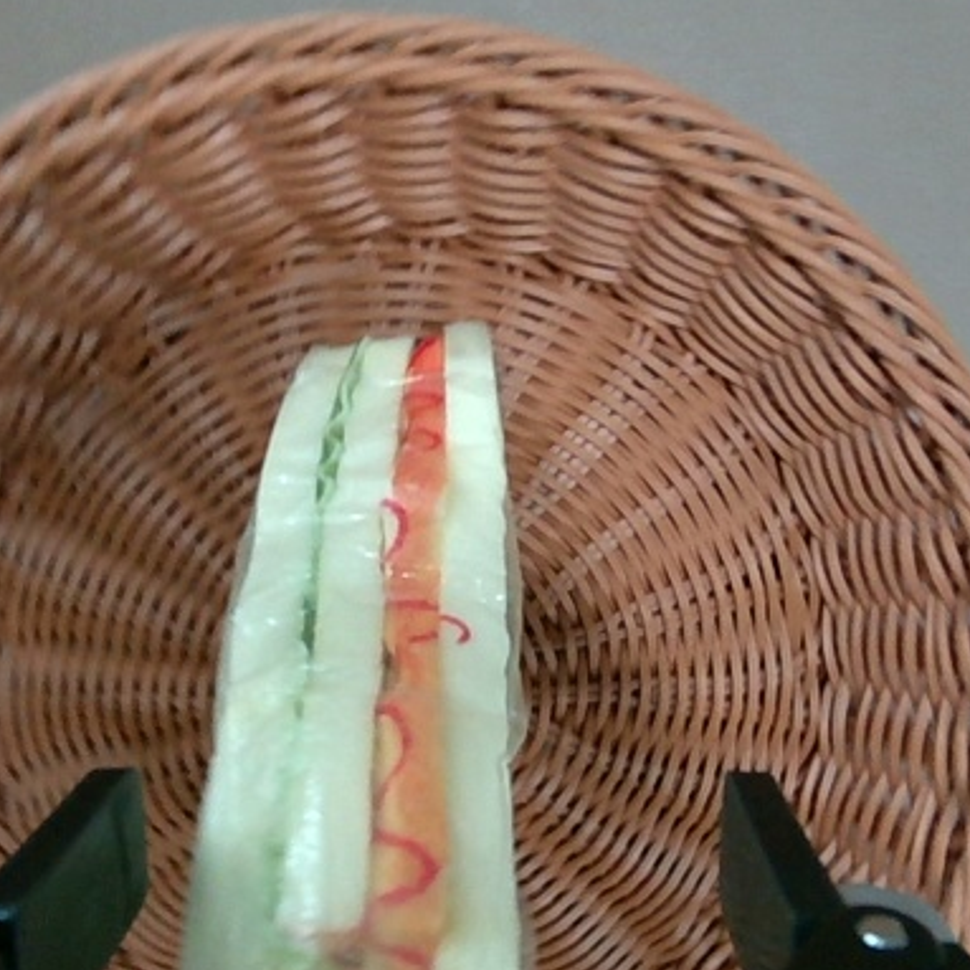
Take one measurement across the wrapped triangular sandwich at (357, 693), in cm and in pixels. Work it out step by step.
Real size ≈ 5.2 cm
Edge pixels: (216, 693), (520, 693)
Apparent size = 520 - 216 = 304 px
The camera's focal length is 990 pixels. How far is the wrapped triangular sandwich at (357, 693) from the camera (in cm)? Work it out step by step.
Distance from the camera = focal length * real size / apparent size = 990 * 5.2 / 304 = 16.9 cm
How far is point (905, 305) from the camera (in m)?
0.205
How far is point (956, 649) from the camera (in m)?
0.221
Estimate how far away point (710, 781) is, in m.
0.257
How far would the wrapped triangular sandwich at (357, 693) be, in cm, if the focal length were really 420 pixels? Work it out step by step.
Distance from the camera = focal length * real size / apparent size = 420 * 5.2 / 304 = 7.2 cm
